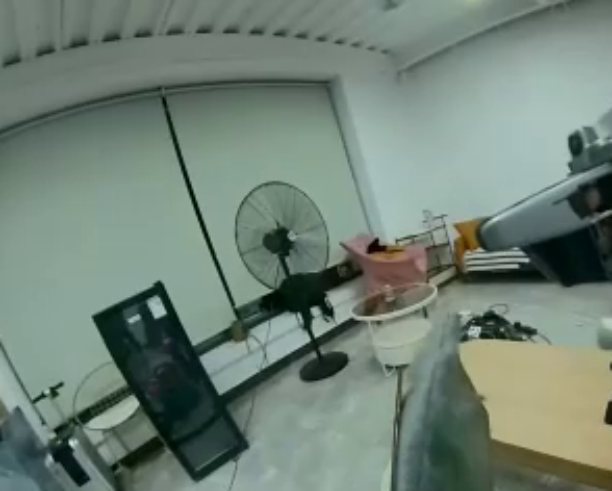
Is pixel (282, 464) at less than 2.8 m from the camera? Answer: Yes.
depth from camera for pixel (153, 308) Answer: Approximately 1.62 m.
How far back is pixel (496, 111) relative to pixel (565, 308), as seen by the camera? Answer: Approximately 1.32 m.
Find the distance between pixel (217, 184) and the camera. Answer: Approximately 3.00 m.
From where this photo was taken, how far away is pixel (175, 306)? Answer: Approximately 2.65 m.
What distance is pixel (236, 404) from the camera at? Answer: Approximately 2.35 m.
